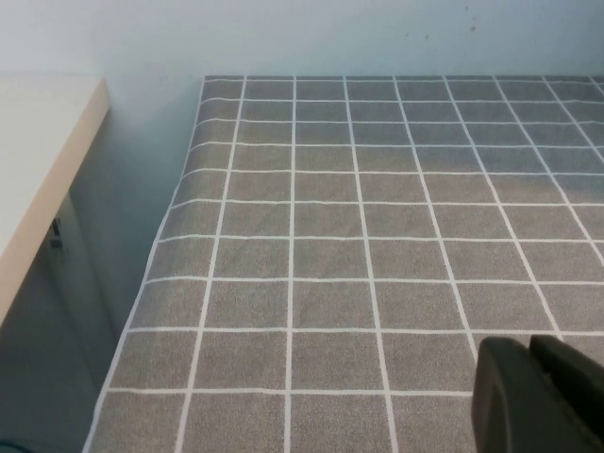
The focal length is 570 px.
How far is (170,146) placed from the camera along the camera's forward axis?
0.687 m

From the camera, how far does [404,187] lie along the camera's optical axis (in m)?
0.469

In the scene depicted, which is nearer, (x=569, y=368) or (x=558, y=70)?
(x=569, y=368)

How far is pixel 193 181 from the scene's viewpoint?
1.545 ft

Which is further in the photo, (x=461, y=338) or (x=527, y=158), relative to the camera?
(x=527, y=158)

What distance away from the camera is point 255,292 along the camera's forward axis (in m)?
0.370

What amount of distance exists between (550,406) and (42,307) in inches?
29.55

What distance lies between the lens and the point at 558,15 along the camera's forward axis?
59.4 centimetres

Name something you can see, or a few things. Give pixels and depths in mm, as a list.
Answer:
- pale cabinet [38,160]: 495 mm

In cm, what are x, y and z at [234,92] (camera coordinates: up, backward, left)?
(15.0, -60.0, 6.7)

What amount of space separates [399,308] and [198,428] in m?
0.145

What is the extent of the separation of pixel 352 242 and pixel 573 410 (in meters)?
0.328

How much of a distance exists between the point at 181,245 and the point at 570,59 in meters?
0.481

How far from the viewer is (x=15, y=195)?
1.491 feet

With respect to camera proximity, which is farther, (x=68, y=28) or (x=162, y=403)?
(x=68, y=28)

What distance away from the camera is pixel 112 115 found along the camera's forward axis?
0.659 metres

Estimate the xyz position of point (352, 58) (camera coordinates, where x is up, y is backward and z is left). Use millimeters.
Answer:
(191, -620, -59)

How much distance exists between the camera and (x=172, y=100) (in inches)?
25.51
